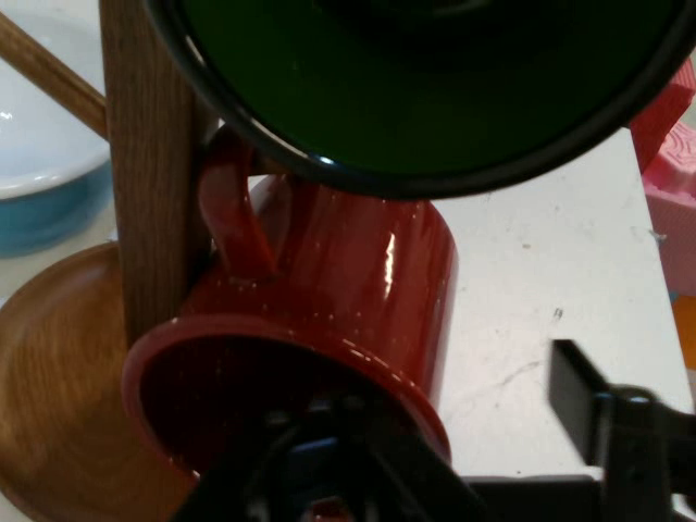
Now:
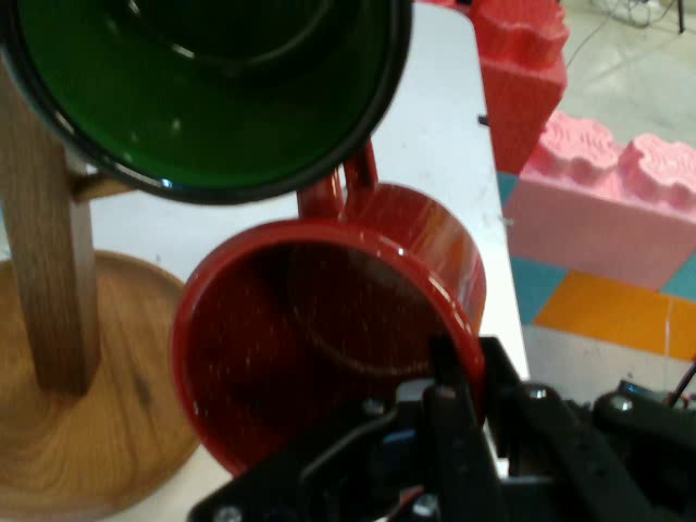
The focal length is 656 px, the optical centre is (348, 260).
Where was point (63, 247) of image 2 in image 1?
[179, 229]
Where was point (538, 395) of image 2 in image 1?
on the gripper
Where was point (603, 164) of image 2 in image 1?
out of view
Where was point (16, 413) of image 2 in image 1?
[105, 417]
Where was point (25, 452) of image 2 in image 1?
[112, 464]
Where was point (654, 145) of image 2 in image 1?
out of view
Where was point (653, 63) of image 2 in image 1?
out of view
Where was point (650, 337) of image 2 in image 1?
out of view
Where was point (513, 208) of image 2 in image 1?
hidden
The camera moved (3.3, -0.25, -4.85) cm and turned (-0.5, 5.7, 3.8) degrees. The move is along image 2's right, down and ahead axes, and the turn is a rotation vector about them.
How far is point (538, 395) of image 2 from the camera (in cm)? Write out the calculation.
Same point in image 1: it moves with the camera, so can't triangulate
Depth ~ 13.9 cm
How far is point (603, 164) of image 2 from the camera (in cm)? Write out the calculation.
Same point in image 1: out of view, so can't triangulate
Depth ~ 97.1 cm
